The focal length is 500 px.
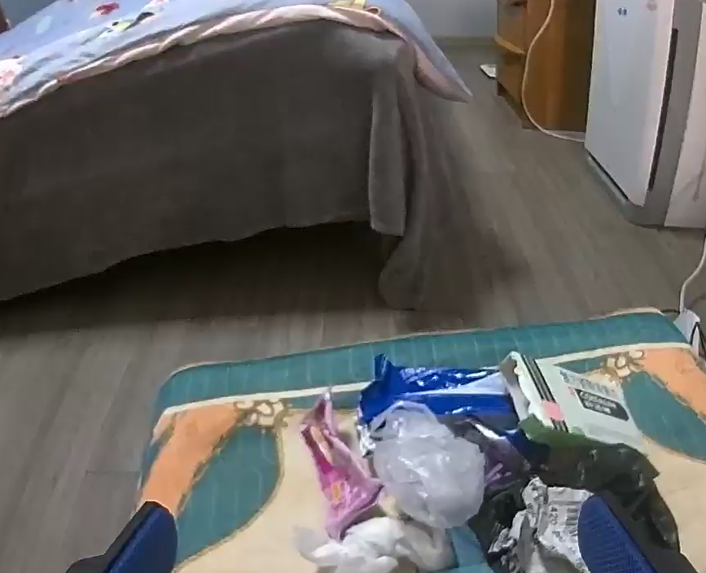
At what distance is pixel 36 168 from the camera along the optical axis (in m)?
0.817

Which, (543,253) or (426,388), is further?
(543,253)

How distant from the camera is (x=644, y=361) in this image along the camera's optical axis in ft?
1.345

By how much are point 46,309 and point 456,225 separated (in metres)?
0.964

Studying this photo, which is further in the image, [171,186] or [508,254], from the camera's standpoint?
[508,254]

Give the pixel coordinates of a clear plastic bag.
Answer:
(429,469)

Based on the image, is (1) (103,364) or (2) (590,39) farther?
(2) (590,39)

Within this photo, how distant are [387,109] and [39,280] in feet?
2.660

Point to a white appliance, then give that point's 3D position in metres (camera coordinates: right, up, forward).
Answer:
(665, 94), at (0.652, 0.441, 0.872)

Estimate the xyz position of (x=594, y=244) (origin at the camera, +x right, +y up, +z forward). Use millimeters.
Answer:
(523, 105, 1007)

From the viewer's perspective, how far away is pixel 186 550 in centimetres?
32.0

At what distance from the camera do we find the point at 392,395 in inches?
15.02

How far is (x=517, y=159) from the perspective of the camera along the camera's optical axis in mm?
1397

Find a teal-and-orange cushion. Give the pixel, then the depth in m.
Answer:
(234, 558), 0.316 m

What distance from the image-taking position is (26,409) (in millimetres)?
782

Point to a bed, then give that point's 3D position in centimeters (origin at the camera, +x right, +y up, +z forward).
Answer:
(120, 135), at (-40.7, 27.7, 79.1)

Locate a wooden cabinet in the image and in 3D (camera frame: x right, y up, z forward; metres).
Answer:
(543, 54), at (0.598, 0.780, 1.433)

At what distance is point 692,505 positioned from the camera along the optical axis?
0.290m

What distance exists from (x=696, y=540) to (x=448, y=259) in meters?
0.768

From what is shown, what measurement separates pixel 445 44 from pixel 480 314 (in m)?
2.664

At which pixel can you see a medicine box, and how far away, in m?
[584, 395], 0.338 m

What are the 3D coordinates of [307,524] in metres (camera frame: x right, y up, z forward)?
(-0.035, -0.173, 0.337)

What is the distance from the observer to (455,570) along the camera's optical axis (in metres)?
0.279
